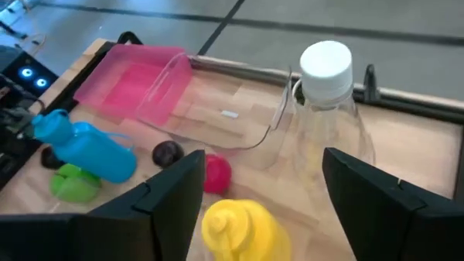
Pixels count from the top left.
In a pixel editor, which arrow, right or left, would you hold to drag a marker placed on the yellow bottle seen at (240,226) over to the white cap seen at (325,67)?
(A) left (B) right
=> (B) right
To get the white cap seen at (325,67) sharp after focusing on the yellow bottle seen at (240,226), would the focus have to move farther out?
(A) no (B) yes
=> (A) no
